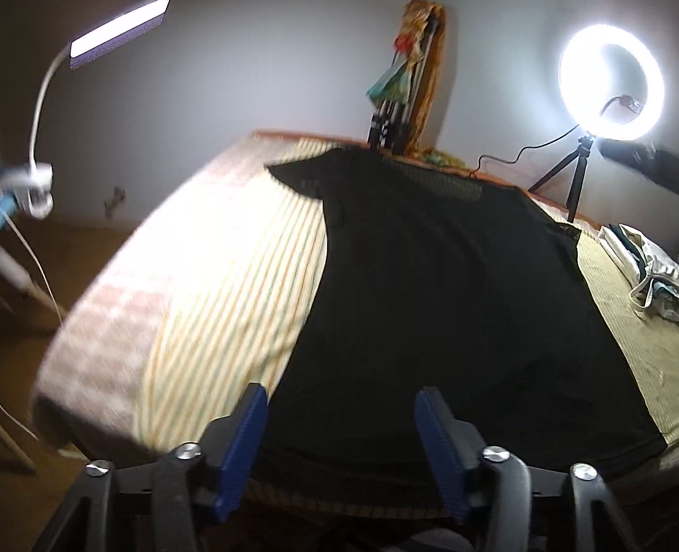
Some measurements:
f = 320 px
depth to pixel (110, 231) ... 88.8 cm.
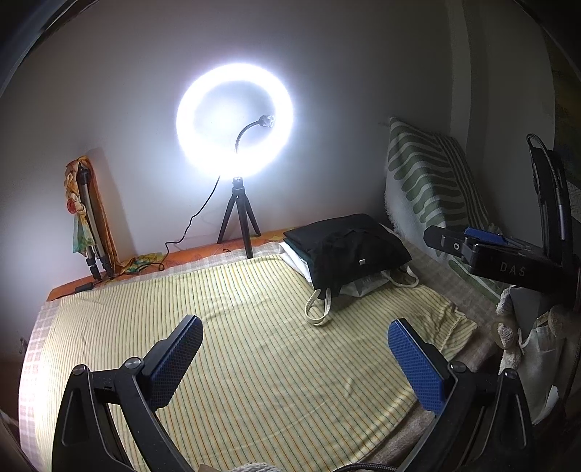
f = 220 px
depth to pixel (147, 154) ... 42.7 cm.
